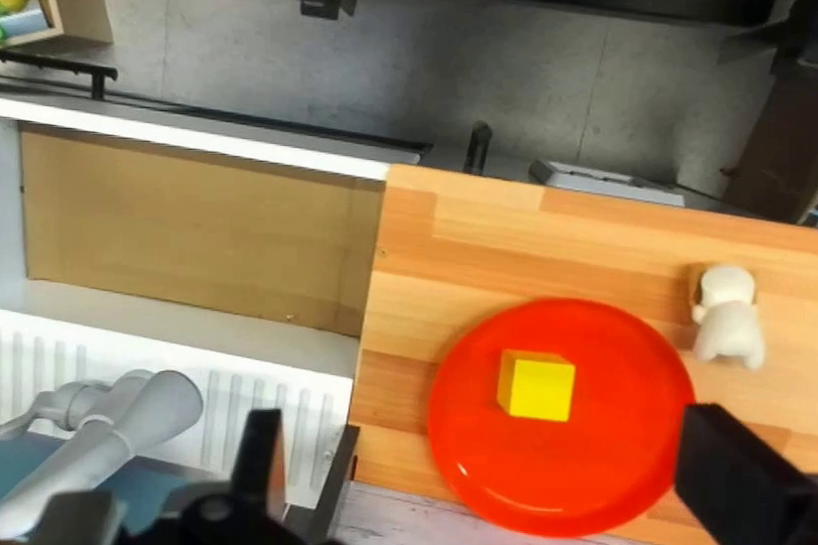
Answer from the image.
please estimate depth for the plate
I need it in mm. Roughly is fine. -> 543 mm
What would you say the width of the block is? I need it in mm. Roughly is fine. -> 51 mm
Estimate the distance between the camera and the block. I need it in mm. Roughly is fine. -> 504 mm
